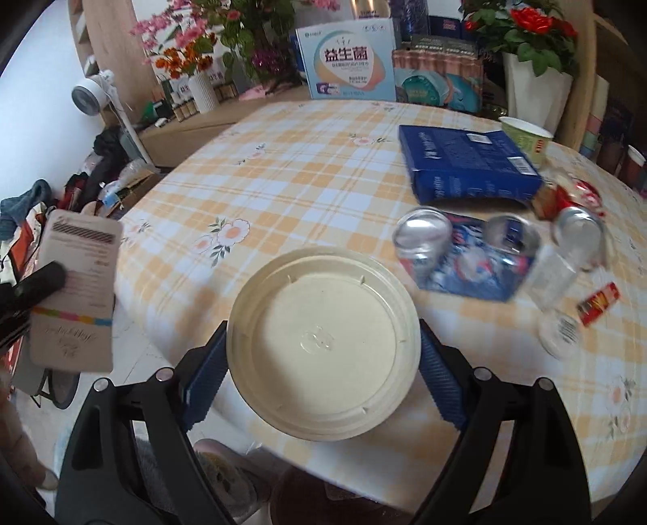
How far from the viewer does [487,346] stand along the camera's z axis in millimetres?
138

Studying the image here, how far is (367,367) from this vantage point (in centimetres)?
10.1

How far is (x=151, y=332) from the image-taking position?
0.201m

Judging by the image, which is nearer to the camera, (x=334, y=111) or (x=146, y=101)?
(x=334, y=111)

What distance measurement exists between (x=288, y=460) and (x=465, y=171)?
0.908ft

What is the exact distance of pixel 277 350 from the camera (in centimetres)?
10.9

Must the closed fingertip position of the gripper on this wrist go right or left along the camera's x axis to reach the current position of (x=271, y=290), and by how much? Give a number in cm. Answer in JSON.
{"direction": "left", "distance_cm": 2.8}

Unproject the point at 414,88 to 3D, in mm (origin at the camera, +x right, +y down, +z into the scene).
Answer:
(196, -371, 423)

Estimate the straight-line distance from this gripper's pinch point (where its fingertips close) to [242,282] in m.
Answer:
0.109

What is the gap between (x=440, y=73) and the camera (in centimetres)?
36.3

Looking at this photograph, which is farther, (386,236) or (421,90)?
(421,90)

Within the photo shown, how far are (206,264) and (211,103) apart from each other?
3.340ft

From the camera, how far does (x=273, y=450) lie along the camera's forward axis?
5.25 inches

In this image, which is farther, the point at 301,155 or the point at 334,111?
the point at 334,111

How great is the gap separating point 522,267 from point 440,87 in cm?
45.1

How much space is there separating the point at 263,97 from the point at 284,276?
92.4 cm

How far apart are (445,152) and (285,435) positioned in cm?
28.6

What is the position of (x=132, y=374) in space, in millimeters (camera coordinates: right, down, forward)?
(-731, 440, 659)

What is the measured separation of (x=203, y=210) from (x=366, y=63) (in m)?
0.537

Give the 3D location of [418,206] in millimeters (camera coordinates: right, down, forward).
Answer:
(94, -53, 233)

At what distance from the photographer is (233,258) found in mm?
229

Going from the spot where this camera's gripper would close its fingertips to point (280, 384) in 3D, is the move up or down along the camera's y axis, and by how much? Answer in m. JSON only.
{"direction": "down", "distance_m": 0.019}

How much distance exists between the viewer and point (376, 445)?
0.116 meters

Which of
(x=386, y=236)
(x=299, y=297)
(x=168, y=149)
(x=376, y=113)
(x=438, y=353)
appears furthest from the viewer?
(x=168, y=149)

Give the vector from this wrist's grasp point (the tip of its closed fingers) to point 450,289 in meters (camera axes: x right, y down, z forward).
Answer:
(0.093, -0.014, 0.038)

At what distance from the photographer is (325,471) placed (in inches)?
4.62

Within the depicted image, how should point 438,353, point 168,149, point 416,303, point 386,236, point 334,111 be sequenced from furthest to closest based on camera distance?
point 168,149, point 334,111, point 386,236, point 416,303, point 438,353
